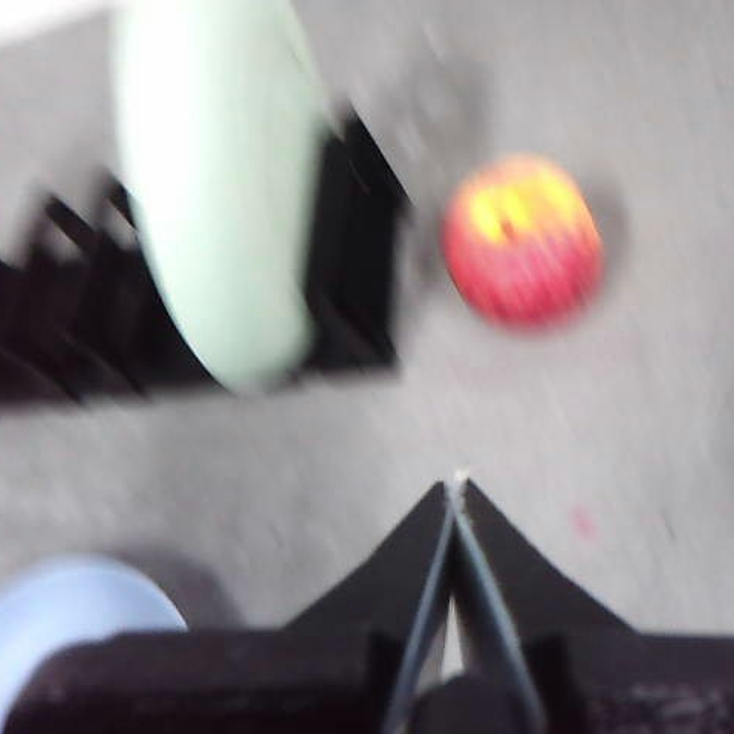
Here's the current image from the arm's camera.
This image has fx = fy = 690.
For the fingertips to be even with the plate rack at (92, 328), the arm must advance 265 millimetres.
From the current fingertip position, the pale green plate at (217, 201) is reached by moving 86 millimetres to the left, 37 millimetres up and 139 millimetres forward.
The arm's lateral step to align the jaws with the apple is 32 millimetres to the right.
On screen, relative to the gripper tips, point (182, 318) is higher.
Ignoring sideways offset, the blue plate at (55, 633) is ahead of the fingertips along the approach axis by 177 millimetres.
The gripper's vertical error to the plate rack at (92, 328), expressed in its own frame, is 52 millimetres down.
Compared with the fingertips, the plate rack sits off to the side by 209 millimetres to the left.
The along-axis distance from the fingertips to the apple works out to 205 millimetres.
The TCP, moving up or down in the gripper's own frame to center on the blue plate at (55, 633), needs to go 195 millimetres down.
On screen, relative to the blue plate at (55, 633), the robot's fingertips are higher.
